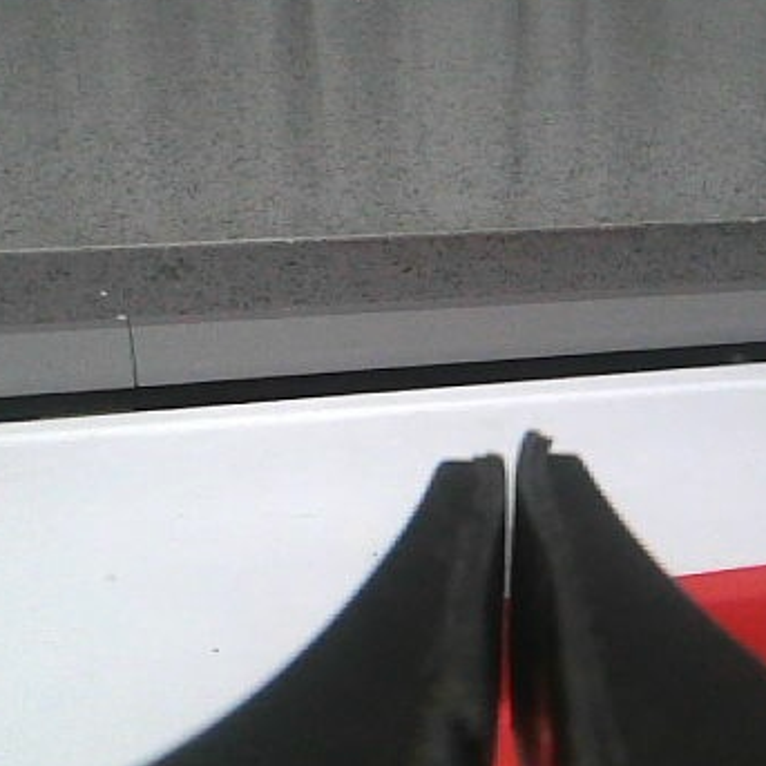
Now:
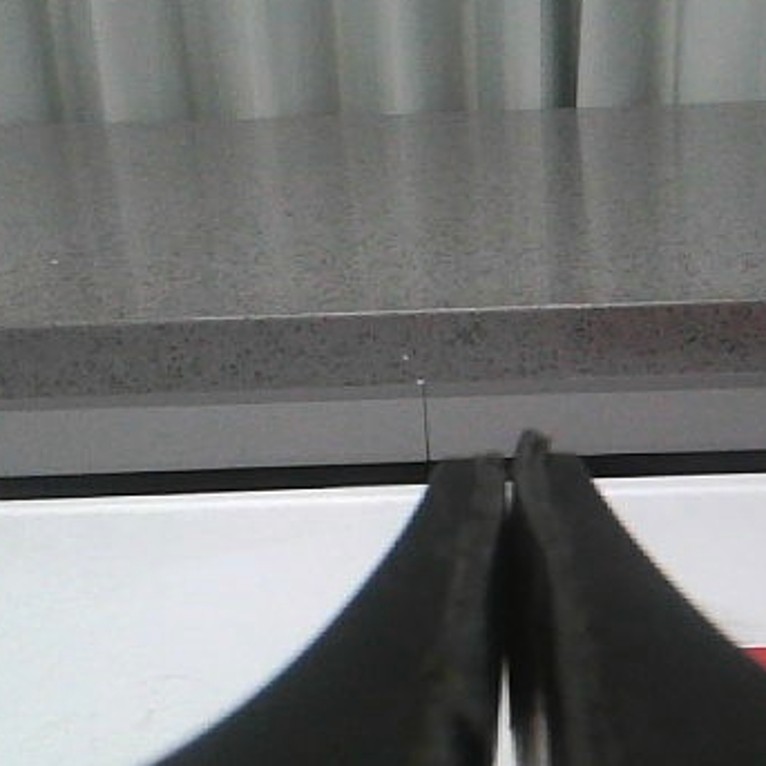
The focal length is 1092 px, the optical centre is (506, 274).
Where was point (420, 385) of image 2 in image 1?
[122, 319]
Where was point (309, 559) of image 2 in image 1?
[4, 513]
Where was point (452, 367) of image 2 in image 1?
[156, 301]
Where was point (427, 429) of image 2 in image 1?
[134, 361]
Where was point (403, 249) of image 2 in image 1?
[101, 153]
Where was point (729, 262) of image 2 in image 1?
[446, 179]
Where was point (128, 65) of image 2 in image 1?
out of view
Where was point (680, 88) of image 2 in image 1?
out of view
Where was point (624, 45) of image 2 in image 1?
out of view
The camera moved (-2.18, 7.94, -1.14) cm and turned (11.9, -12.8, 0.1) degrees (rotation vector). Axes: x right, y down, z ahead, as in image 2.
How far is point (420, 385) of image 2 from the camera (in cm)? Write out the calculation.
Match in image 1: (122, 319)
Lens distortion: small
With the camera's turn undone = (122, 319) rotated by (-11.9, 12.8, -0.1) degrees = (374, 544)
Parallax in y = 544 - 385 = 159 px
Pixels from centre = 544 - 274 = 270 px
Depth = (focal length * move down - pixels from centre * move ahead) / parallax = (1092 * 7.94 - 270 * (-1.14)) / 159 = (8670.48 - (-307.8)) / 159 = 8978.28 / 159 = 56.5 cm
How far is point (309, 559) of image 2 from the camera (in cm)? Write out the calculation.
Match in image 1: (4, 513)
Lens distortion: small
With the camera's turn undone = (4, 513) rotated by (-11.9, 12.8, -0.1) degrees = (254, 739)
Parallax in y = 739 - 559 = 180 px
Pixels from centre = 739 - 274 = 465 px
Depth = (focal length * move down - pixels from centre * move ahead) / parallax = (1092 * 7.94 - 465 * (-1.14)) / 180 = (8670.48 - (-530.1)) / 180 = 9200.58 / 180 = 51.1 cm
